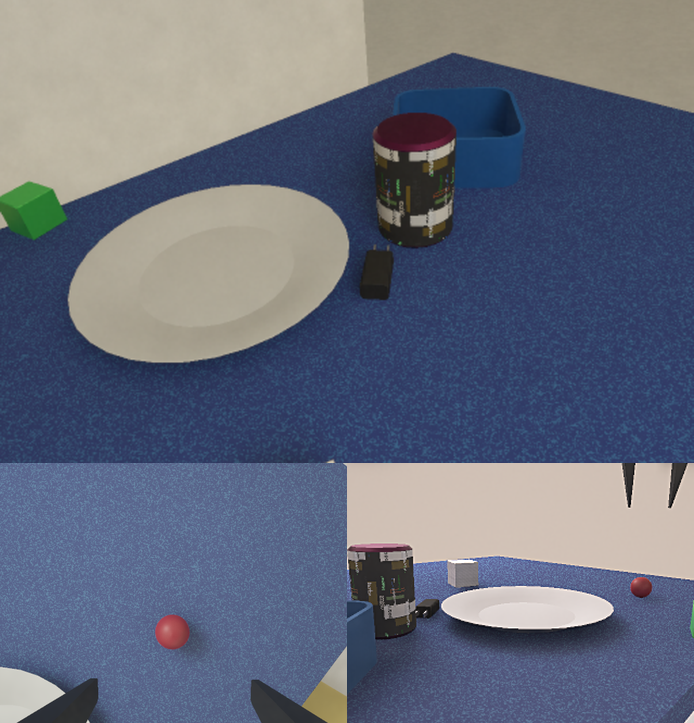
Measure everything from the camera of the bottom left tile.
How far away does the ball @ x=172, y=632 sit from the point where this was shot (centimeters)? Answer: 22.3 centimeters
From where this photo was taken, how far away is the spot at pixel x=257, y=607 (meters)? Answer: 0.262 meters
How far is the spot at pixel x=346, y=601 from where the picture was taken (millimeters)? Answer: 262 millimeters
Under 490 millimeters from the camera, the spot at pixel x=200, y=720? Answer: yes
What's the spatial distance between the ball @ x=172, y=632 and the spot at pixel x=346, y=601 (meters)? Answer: 0.225 meters
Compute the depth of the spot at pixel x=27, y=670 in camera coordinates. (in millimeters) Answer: 263 millimeters
